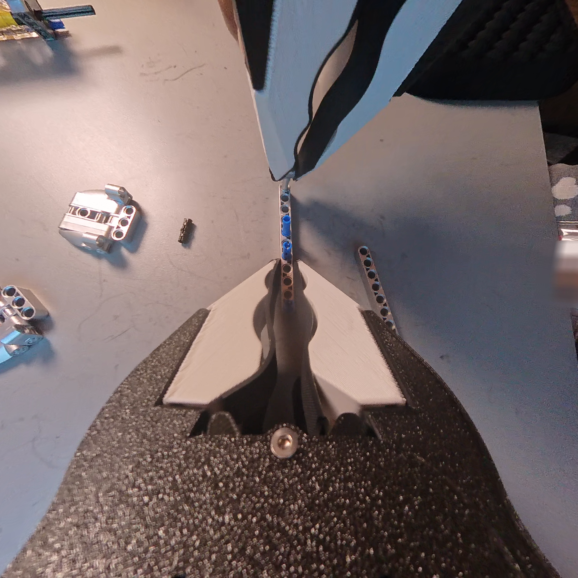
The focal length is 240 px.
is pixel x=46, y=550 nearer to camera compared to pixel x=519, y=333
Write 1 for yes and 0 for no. 1
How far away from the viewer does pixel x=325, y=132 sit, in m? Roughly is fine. approximately 0.12 m
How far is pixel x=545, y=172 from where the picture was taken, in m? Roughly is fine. approximately 0.19 m
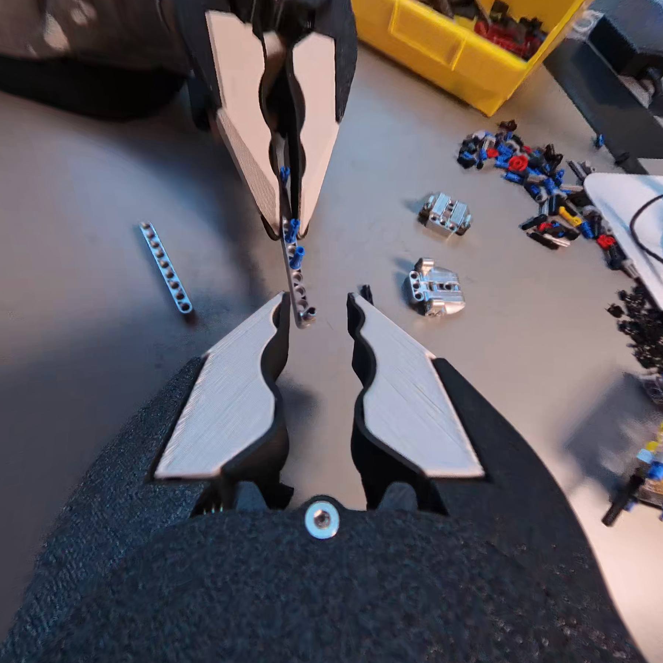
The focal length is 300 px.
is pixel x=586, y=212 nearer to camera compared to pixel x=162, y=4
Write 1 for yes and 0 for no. 0
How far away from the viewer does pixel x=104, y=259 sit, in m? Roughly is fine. approximately 0.18 m
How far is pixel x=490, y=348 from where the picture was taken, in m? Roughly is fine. approximately 0.21 m
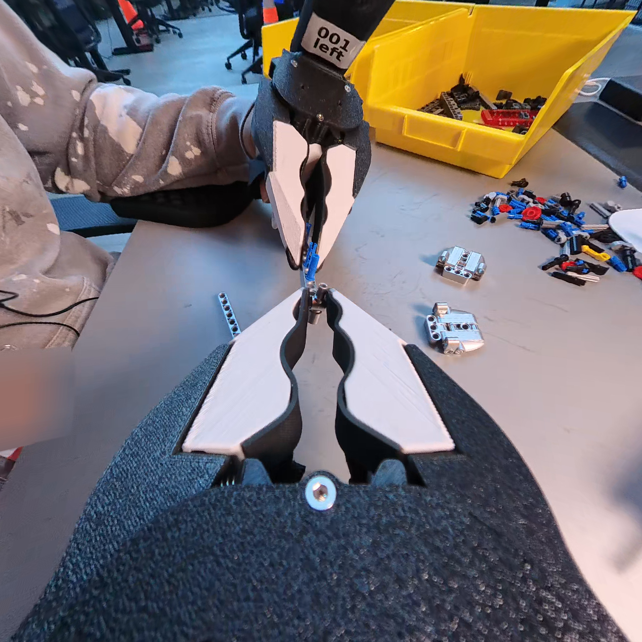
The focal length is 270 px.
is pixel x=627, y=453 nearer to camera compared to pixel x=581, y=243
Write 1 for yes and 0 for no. 1
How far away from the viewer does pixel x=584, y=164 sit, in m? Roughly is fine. approximately 0.34 m
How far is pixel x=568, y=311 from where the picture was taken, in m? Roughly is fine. approximately 0.22 m
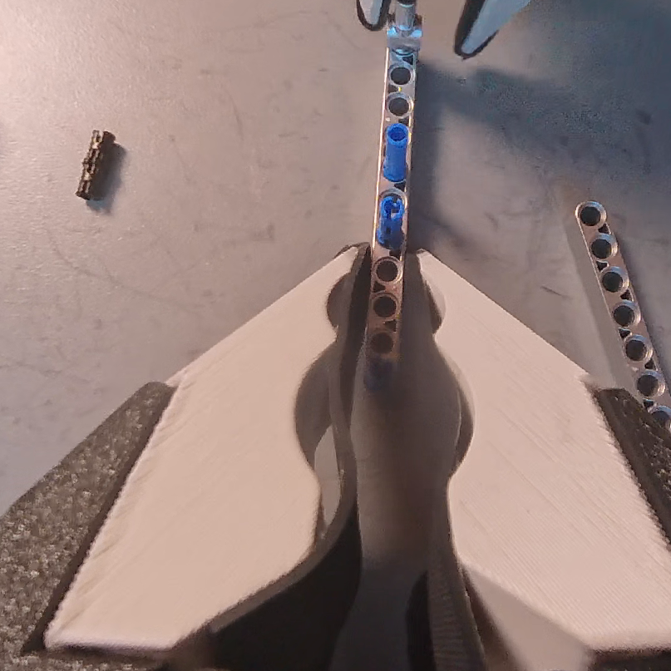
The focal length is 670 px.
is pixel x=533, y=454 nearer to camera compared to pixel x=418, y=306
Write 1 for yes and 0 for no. 1
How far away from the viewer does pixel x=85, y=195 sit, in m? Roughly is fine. approximately 0.16 m
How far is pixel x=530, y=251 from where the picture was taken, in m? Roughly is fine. approximately 0.15 m
